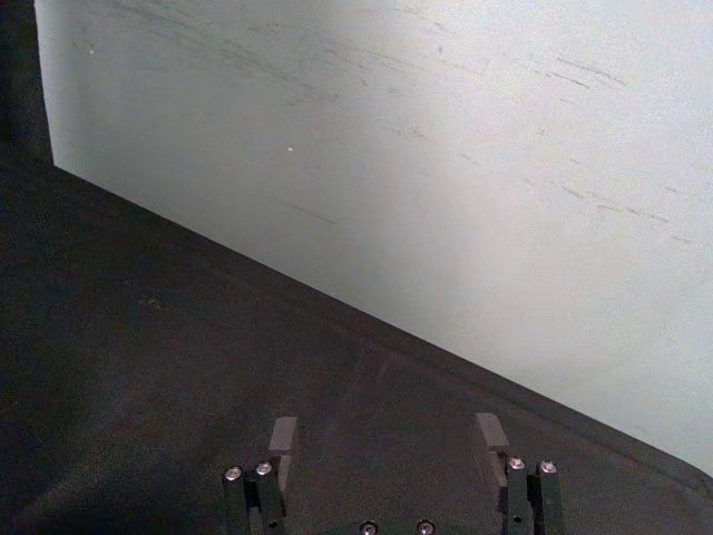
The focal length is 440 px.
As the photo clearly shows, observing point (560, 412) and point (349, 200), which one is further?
point (349, 200)

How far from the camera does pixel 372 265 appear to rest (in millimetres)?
736

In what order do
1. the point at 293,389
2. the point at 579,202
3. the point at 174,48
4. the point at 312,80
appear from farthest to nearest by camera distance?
the point at 174,48, the point at 312,80, the point at 579,202, the point at 293,389

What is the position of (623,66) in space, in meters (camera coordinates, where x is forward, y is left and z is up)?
(0.530, -0.326, 0.246)

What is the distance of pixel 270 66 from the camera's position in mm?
669

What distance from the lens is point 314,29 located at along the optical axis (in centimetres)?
63.1

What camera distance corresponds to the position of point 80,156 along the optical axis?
2.792 ft

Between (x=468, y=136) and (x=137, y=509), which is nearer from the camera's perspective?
(x=137, y=509)

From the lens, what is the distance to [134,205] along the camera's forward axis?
0.464 meters

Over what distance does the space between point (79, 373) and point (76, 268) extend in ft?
0.375

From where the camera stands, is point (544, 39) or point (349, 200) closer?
point (544, 39)

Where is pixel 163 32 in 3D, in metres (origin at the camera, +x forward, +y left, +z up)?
(0.706, 0.312, 0.382)

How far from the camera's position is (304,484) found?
258mm

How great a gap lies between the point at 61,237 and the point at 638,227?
0.674 m

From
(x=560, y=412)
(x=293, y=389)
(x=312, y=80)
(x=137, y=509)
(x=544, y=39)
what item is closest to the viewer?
(x=137, y=509)

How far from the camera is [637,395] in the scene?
2.222ft

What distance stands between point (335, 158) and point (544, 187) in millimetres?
310

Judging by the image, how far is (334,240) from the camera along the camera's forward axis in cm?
74.0

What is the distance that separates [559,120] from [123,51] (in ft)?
2.318

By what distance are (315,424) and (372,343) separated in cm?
10.5

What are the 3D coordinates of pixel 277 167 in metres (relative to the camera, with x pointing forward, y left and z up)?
(0.724, 0.128, 0.166)

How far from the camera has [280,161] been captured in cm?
71.9
